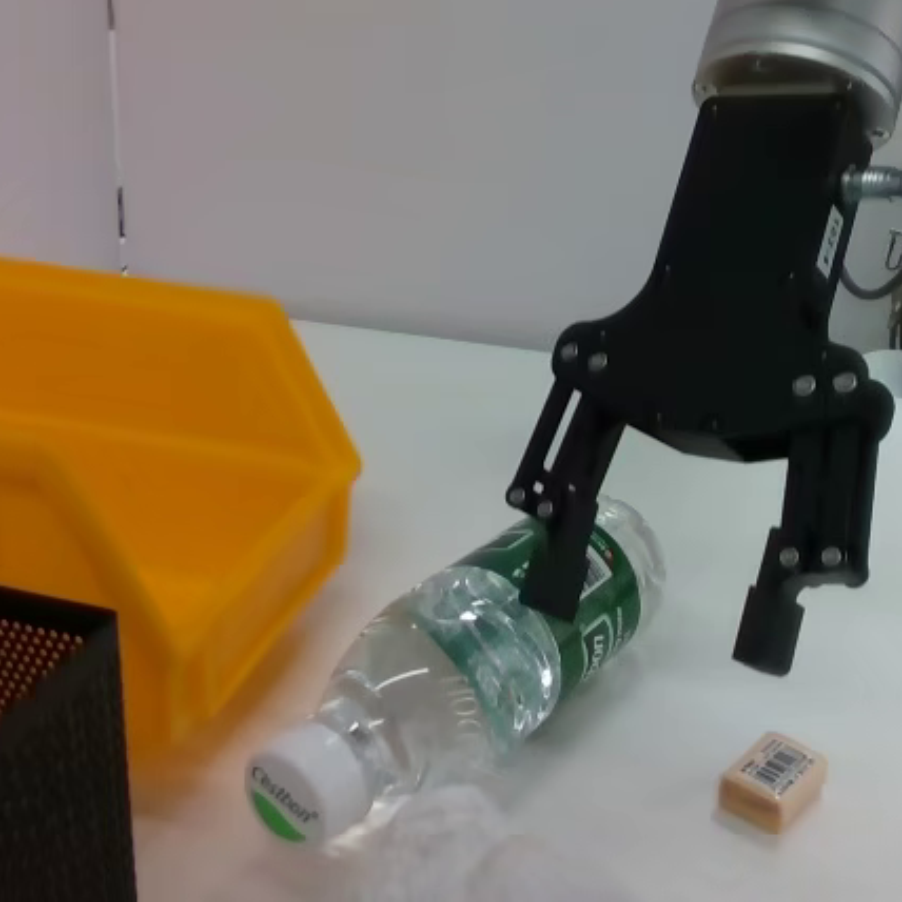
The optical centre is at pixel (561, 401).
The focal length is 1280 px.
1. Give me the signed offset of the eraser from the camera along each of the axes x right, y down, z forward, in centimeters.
(6.7, 11.6, 39.9)
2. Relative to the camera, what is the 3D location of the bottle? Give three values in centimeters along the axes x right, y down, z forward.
(-3.1, 8.1, 38.4)
